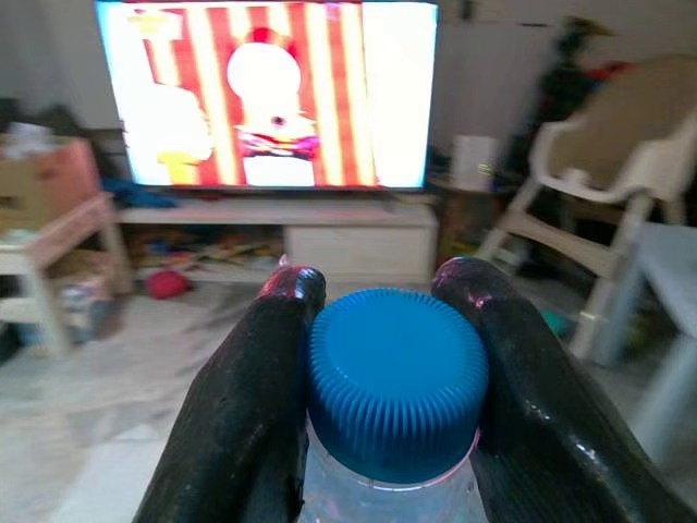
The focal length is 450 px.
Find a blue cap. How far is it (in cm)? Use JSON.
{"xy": [400, 371], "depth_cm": 6.5}
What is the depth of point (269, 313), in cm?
7.1
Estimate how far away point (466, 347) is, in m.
0.069
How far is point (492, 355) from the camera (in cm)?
6.8
